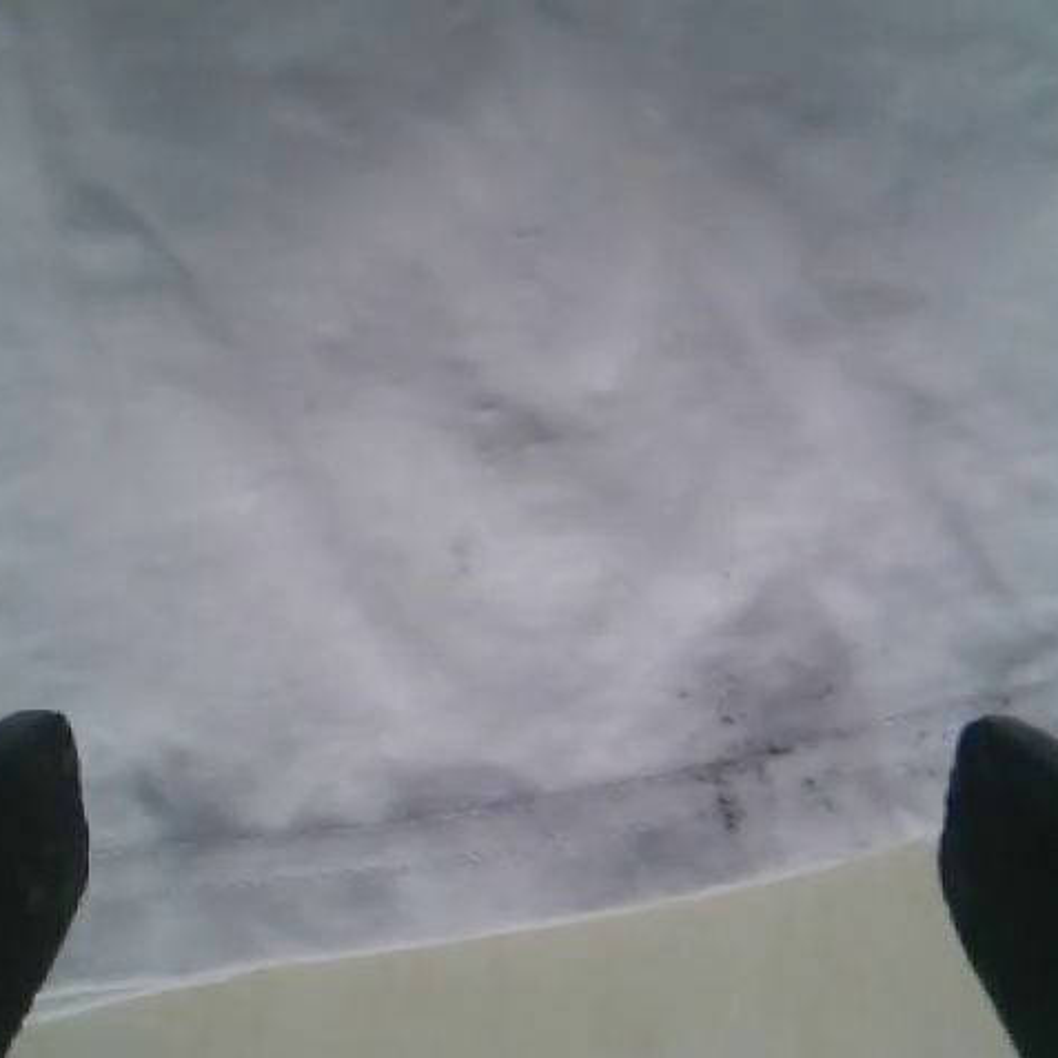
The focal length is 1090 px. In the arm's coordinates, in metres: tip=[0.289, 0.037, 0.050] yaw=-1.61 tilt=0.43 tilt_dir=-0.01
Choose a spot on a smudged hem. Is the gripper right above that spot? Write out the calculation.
Smudged hem: at (471, 852)
Where the gripper would land: (506, 704)
Error right in the image ≈ -0.006 m
Error up in the image ≈ -0.026 m
Image right, in the arm's axes = (cos(yaw), sin(yaw)) = (cos(-1.61), sin(-1.61)) = (-0.039, -0.999)
Image up, in the arm's axes = (-sin(yaw), cos(yaw)) = (0.999, -0.039)
Move = error right × image right + error up × image up = -0.006 × (-0.039, -0.999) + (-0.026) × (0.999, -0.039) = (-0.026, 0.007) m
Target = tip + move = (0.289, 0.037) + (-0.026, 0.007) = (0.263, 0.044) m
Length of the move = √((-0.026)² + 0.007²) = 0.027 m
Lined up (within 0.02 m)? 0.027 ≥ 0.02, so no
